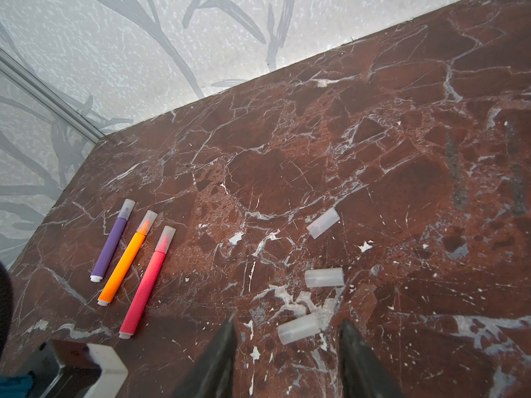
**Question:** What is the remaining forward travel for the fingers to reach the translucent pen cap located at (169, 231)? [millimetres] Tell me briefly.
**Answer:** About 211 millimetres, forward only.

**Question:** From the jaws, how far left or right is the translucent pen cap located at (169, 231)? [millimetres] Tell me briefly.
**Answer:** From here, 172 millimetres to the left.

**Question:** In this picture, the orange pen located at (115, 279) is left of the gripper or right? Tell me briefly.
**Answer:** The orange pen located at (115, 279)? left.

**Question:** Sideways distance, fingertips to the pink-red marker pen located at (129, 326)? [millimetres] Tell me briefly.
**Answer:** Close to 186 millimetres to the left.

**Question:** Do you need to move left to be aligned with the purple pen located at (104, 259)?
**Answer:** Yes

**Question:** Robot self-check: advance 73 millimetres in gripper direction; still short of the orange pen located at (115, 279)?
**Answer:** Yes

